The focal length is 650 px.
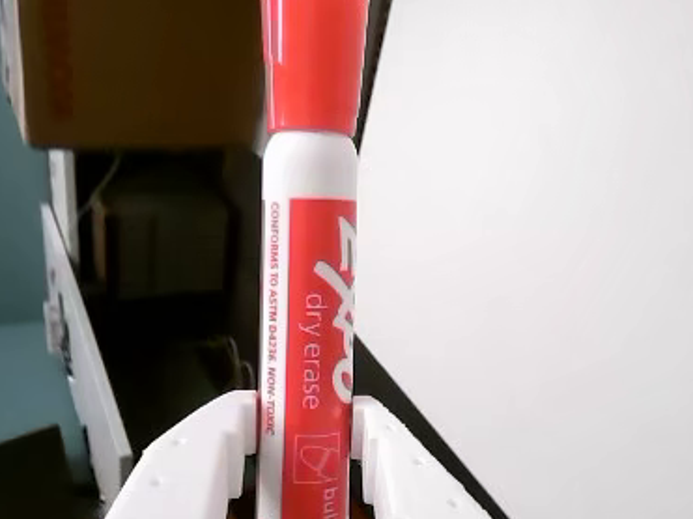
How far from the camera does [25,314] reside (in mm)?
2457

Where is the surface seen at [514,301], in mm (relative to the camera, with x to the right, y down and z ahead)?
(94, 24, 370)

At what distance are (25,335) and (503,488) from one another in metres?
2.56

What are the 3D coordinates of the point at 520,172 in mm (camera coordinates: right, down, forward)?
(93, -46, 364)

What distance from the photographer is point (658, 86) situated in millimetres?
290

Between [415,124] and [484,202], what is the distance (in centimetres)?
8.9

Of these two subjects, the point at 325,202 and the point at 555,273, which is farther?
the point at 555,273

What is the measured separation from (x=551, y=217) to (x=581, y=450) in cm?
12.0

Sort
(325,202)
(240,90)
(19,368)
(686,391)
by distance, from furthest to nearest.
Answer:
(19,368)
(240,90)
(686,391)
(325,202)

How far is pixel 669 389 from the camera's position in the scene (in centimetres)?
28.7

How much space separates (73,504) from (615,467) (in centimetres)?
205.5

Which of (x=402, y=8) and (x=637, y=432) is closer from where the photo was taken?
(x=637, y=432)

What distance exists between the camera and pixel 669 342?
286mm

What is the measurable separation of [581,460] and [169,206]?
2.01 m

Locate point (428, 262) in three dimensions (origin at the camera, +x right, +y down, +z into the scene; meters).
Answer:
(0.055, 0.002, 0.444)

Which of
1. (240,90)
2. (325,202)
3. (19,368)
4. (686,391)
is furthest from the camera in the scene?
(19,368)

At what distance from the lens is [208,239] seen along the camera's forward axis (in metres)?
2.29

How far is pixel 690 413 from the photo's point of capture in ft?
0.92

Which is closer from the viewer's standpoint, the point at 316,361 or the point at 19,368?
the point at 316,361

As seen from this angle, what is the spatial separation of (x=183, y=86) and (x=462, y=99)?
0.42m

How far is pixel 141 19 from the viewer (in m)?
0.69

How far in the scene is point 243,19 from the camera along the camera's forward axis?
72.1cm

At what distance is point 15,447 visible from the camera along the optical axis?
2.08 m
